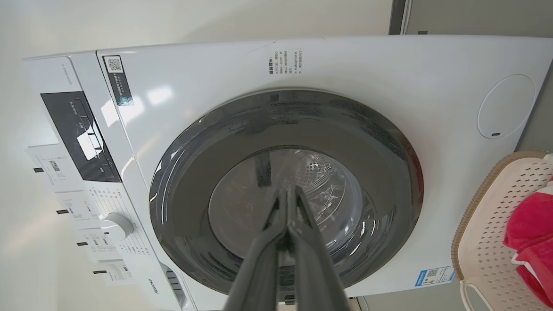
Between point (452,125) and point (442,209), the more distant from the lens is point (442,209).
Between point (354,70) and point (465,144), the more distant from the lens is point (465,144).
Between point (511,66) and point (456,189), the more distant from the lens is point (456,189).
A string stretched from point (465,144) to point (452,125) would measure 5 cm.
Point (125,85) appears at a camera distance of 32 cm.
The straight-line distance between point (125,85) and point (511,66) is 56 cm.
Between point (456,189) and point (442,209), the distance is 5 cm.
